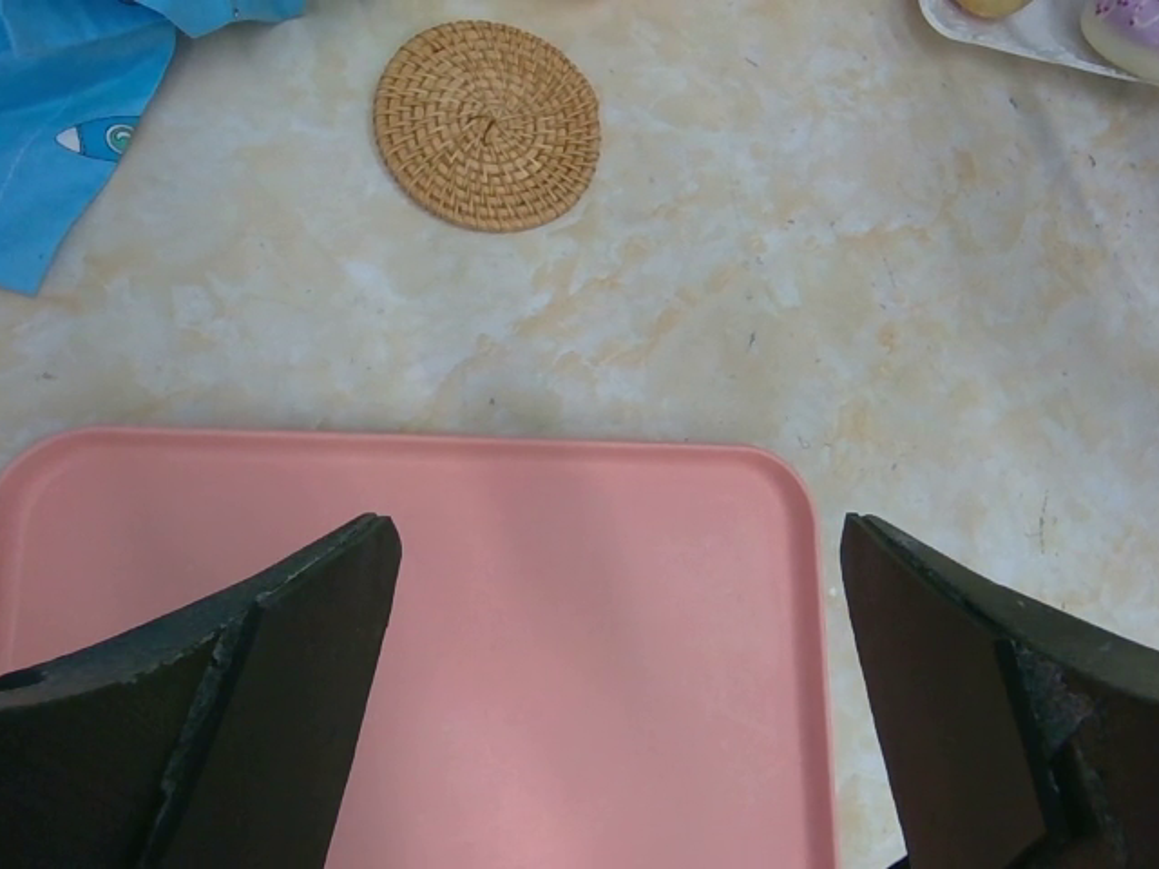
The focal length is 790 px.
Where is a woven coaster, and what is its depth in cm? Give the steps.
Position in the image: (488, 136)
Endpoints: (375, 98), (598, 154)
Apparent size = √((598 - 375)² + (154 - 98)²) = 230 px
Physical size ≈ 9.7 cm
Distance from the camera = focal length · physical size / apparent size = 790 · 9.7 / 230 = 33.3 cm
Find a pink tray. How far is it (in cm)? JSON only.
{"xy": [594, 728], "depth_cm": 30.4}
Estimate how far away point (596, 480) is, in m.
0.32
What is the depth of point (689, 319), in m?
0.35
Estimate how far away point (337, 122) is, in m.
0.32
